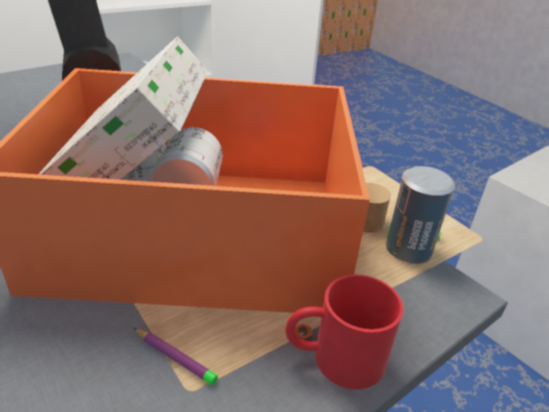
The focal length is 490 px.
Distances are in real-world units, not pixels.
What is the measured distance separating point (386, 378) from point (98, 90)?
571 millimetres

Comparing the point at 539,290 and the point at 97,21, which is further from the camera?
the point at 539,290

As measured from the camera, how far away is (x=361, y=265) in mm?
666

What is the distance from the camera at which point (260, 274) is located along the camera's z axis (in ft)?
1.817

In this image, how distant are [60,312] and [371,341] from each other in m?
0.356

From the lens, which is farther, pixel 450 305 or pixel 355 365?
pixel 450 305

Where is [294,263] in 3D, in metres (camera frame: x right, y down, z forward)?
(0.022, 0.064, 0.544)

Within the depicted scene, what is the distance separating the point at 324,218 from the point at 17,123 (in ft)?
2.353

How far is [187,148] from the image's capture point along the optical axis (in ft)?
1.839

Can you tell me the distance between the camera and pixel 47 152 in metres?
0.643

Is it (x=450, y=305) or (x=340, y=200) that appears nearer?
(x=340, y=200)

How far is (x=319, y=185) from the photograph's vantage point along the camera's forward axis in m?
0.819

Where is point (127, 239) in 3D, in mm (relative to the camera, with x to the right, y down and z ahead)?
(-159, 37, 529)

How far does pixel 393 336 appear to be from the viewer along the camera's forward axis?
1.569 ft

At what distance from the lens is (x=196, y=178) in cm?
54.9

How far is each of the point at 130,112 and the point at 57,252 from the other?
0.181 m

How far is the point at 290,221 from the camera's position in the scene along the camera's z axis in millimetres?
510
